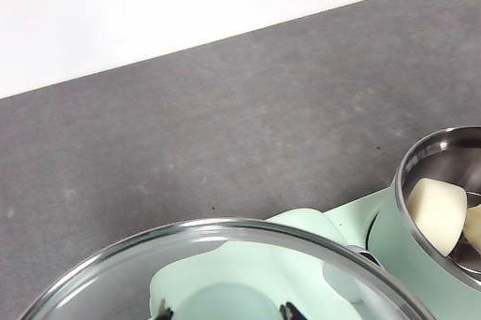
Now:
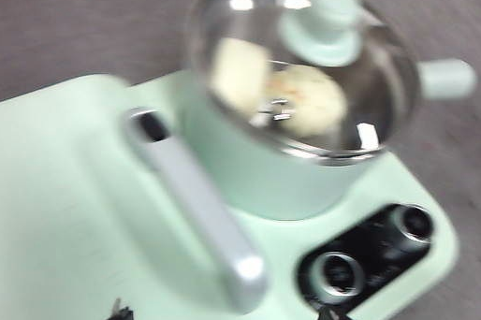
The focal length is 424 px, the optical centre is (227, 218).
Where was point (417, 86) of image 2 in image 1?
out of view
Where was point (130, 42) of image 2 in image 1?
[304, 165]
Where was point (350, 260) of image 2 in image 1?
out of view
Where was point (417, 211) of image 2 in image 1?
out of view
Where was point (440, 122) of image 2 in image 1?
out of view
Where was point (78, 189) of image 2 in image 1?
hidden
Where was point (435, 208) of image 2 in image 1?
out of view
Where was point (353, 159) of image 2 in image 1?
out of view
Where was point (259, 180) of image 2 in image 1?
[461, 314]
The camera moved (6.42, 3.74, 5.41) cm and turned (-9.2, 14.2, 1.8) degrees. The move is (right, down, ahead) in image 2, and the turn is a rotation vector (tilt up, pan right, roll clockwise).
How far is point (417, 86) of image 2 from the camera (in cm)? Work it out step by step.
Match in image 1: out of view, so can't triangulate
Depth by eye ≈ 28.3 cm
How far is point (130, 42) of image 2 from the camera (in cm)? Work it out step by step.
Match in image 1: (304, 165)
Lens distortion: small
Without the rotation = (304, 165) rotated by (9.2, -14.2, -1.8) degrees = (196, 94)
Shift in x = 196 − 130 = 66 px
Pixels from centre = 196 − 227 = -31 px
Depth = (focal length × move right − pixels from centre × move ahead) ÷ shift = (424 × 6.42 − (-31) × 5.41) ÷ 66 = (2722.08 − (-167.71)) ÷ 66 = 2889.79 ÷ 66 = 43.8 cm
